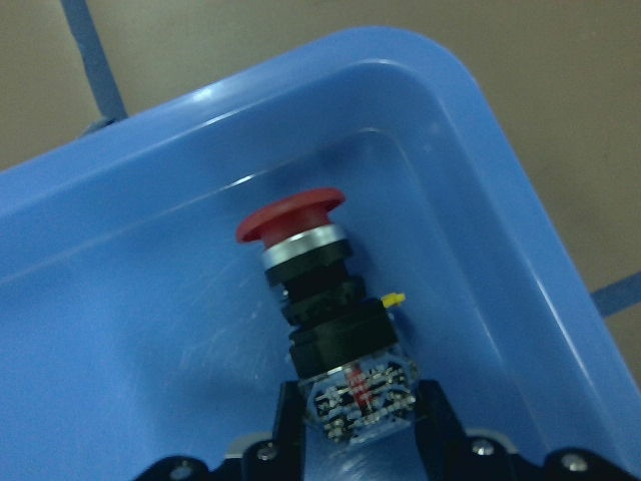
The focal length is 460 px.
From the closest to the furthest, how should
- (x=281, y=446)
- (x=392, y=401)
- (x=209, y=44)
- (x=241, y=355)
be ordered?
1. (x=281, y=446)
2. (x=392, y=401)
3. (x=241, y=355)
4. (x=209, y=44)

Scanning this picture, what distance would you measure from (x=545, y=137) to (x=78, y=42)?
198 millimetres

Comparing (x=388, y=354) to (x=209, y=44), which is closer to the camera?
(x=388, y=354)

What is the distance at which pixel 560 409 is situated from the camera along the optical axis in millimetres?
157

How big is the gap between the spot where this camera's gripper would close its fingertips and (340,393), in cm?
2.0

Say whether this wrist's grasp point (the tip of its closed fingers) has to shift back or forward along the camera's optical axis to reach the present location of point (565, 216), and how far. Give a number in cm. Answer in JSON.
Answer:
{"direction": "forward", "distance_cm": 2.0}

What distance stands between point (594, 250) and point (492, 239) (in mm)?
51

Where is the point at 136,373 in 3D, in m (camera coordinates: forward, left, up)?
(0.175, 0.071, -0.050)

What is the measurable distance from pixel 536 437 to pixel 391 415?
0.207 ft

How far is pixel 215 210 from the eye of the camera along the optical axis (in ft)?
0.60

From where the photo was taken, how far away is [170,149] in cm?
15.9

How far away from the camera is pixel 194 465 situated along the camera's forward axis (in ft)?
0.35

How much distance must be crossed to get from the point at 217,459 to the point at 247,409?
0.02 metres

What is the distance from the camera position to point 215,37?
195 mm

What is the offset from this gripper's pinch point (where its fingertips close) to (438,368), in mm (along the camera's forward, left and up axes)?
(11, -30, 11)

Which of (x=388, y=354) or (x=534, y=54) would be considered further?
(x=534, y=54)

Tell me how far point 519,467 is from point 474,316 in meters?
0.07

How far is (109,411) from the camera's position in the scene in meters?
0.17

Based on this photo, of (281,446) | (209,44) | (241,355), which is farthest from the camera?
(209,44)

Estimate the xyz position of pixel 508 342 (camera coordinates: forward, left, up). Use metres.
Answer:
(0.168, -0.067, -0.037)

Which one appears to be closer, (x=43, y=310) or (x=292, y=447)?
(x=292, y=447)

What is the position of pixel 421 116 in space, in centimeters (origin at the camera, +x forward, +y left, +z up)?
(16.7, -3.5, 4.4)

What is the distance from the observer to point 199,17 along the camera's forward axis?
197 mm

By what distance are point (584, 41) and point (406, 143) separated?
8.9 centimetres

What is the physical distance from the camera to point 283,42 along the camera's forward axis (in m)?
0.19

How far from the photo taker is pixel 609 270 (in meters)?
0.18

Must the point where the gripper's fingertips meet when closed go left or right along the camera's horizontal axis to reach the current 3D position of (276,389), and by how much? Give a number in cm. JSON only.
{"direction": "left", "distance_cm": 3.0}
